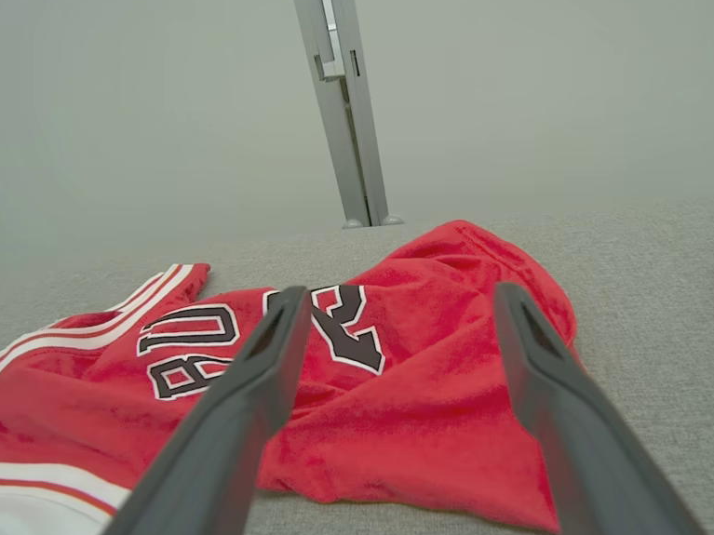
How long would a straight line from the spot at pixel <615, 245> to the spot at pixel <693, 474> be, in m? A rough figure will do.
approximately 0.20m

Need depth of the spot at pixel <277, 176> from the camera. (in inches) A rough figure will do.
approximately 30in

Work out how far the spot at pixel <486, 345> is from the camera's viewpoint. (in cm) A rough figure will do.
approximately 25cm

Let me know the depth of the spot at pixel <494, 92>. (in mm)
approximately 635mm

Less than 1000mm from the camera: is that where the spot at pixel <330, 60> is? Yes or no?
yes

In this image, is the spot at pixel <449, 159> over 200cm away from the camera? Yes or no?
no

